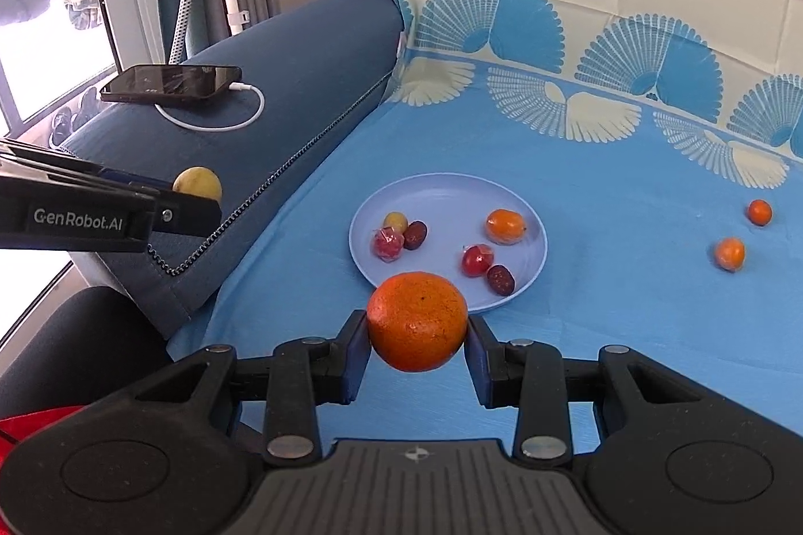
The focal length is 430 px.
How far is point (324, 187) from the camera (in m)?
0.508
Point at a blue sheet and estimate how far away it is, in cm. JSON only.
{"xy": [782, 335], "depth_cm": 33.0}
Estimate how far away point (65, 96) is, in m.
1.680
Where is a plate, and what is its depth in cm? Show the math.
Location: (452, 203)
Opposite edges: (356, 213), (544, 263)
Size in the image = sqrt((544 - 356)^2 + (263 - 213)^2) = 195 px
True size ≈ 20.0 cm
Depth = focal length * true size / size in the image = 430 * 20.0 / 195 = 44.1 cm
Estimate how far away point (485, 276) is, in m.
0.411
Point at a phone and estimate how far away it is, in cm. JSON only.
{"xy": [142, 84], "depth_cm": 37.6}
